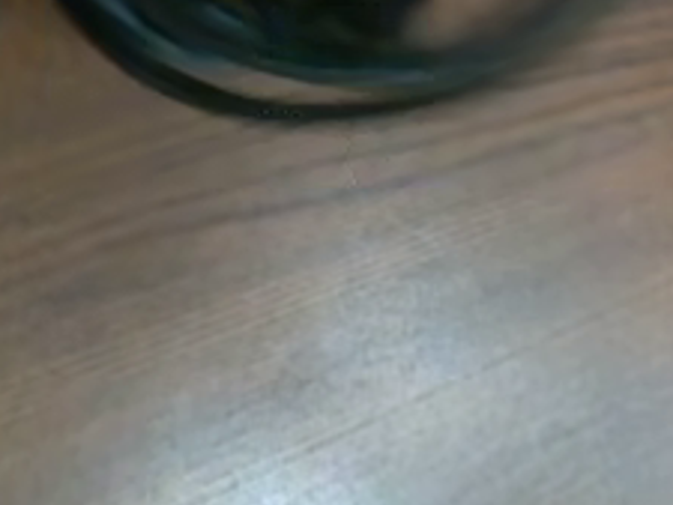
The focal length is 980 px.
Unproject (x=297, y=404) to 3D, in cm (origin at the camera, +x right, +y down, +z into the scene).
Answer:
(-1.2, 4.5, 28.2)

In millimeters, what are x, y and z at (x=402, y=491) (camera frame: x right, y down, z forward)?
(21, 78, 313)

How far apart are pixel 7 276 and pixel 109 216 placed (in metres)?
0.029

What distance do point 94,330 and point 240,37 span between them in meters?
0.082

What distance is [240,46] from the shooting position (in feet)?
0.823

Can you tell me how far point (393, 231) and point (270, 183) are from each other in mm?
49

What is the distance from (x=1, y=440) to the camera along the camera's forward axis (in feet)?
0.735

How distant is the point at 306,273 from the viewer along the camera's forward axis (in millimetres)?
279

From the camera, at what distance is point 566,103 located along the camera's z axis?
34.2 centimetres

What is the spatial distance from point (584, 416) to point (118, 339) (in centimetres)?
20.1

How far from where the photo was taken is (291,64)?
0.263 meters

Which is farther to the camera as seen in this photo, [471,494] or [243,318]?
[471,494]

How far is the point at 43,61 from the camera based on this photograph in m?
0.223

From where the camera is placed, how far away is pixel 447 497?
12.89 inches

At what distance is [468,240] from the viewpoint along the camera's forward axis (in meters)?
0.319

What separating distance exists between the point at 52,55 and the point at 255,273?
0.262ft

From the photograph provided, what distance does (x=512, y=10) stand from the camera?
0.321m

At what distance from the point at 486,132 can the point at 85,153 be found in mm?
139

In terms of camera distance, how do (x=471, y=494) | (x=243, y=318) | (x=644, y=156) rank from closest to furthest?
1. (x=243, y=318)
2. (x=471, y=494)
3. (x=644, y=156)

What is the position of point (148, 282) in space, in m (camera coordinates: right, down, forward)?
(-0.048, 0.008, 0.246)

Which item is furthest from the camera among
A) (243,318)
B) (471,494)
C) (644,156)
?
(644,156)

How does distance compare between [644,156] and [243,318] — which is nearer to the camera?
[243,318]
